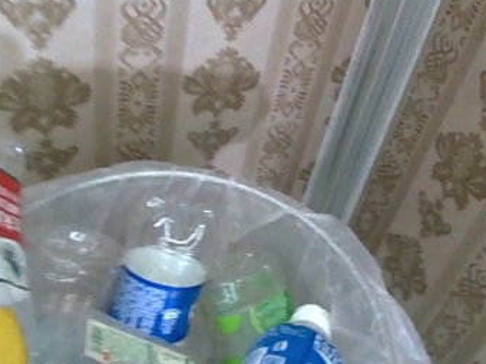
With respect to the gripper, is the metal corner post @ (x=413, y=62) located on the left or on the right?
Right
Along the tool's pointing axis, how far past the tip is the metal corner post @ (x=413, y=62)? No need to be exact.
16 inches
